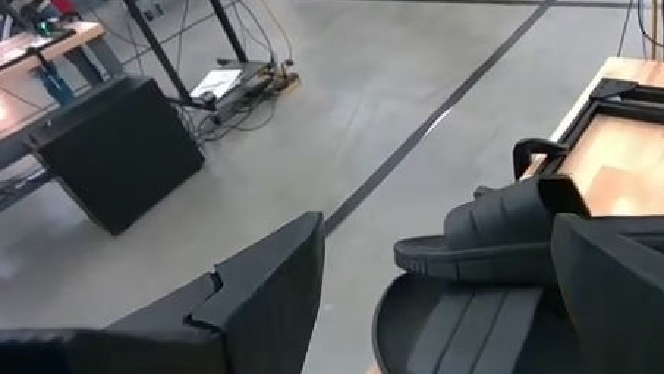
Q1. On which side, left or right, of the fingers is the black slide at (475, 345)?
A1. Right

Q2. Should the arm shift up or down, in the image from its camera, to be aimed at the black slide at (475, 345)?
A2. Down

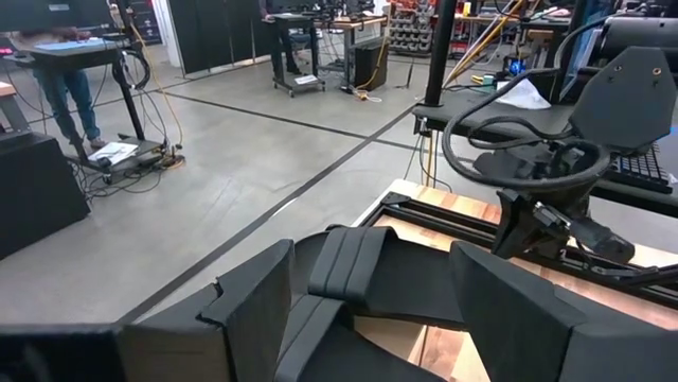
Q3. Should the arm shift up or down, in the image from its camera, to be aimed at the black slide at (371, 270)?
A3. Down

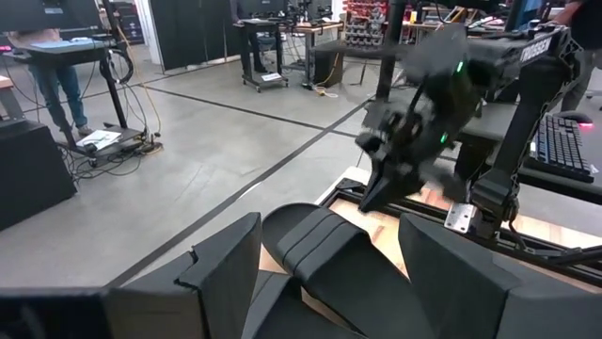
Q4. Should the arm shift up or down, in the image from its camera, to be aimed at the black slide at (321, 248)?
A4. Down

